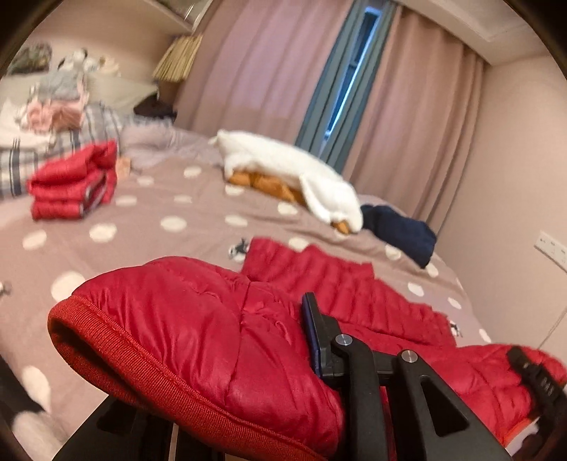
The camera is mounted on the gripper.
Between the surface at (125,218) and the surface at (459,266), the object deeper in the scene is the surface at (459,266).
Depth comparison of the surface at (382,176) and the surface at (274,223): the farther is the surface at (382,176).
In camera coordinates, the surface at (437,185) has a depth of 128.1 cm.
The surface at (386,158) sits 129.2 cm from the camera.
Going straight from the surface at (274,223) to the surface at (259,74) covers 123.8 cm.
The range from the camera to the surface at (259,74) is 119.1 cm.
